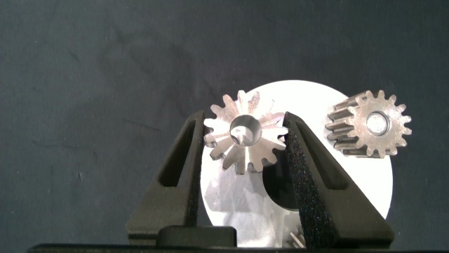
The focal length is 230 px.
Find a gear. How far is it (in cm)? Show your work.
Position in the image: (368, 128)
Edges: (366, 91), (370, 156)
Apparent size = √((370 − 366)² + (156 − 91)²) = 65 px
Physical size ≈ 3.9 cm
Depth = focal length × physical size / apparent size = 230 × 3.9 / 65 = 13.8 cm
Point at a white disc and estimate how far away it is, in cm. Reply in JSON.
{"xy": [242, 208], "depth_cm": 15.7}
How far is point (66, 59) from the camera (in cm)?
17.3
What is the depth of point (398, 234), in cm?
16.7
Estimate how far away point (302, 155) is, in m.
0.093
